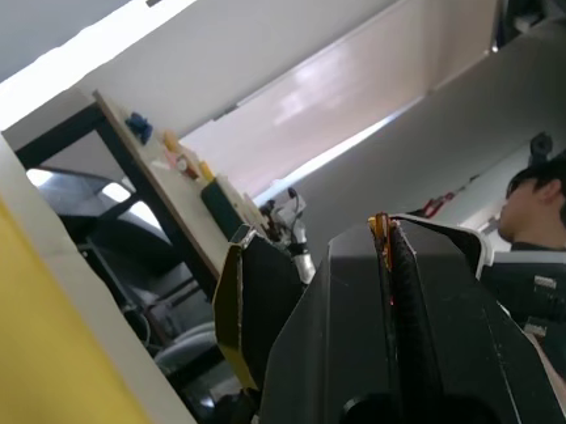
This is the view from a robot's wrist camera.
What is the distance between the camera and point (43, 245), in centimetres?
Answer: 62.5 cm
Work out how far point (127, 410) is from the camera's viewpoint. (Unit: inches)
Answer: 20.8 in
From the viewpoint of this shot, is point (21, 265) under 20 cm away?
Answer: nope
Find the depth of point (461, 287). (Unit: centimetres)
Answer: 7.0 cm
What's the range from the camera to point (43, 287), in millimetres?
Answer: 539 mm
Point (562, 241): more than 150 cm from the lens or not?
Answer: nope
